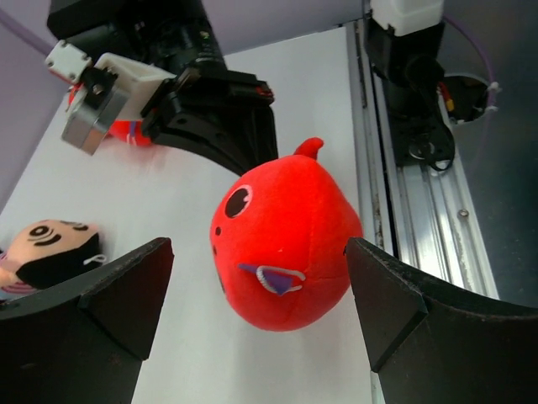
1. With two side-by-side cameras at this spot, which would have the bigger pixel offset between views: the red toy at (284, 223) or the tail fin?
the red toy
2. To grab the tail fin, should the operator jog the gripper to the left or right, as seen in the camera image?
right
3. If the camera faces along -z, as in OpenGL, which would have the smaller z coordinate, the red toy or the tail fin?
the tail fin
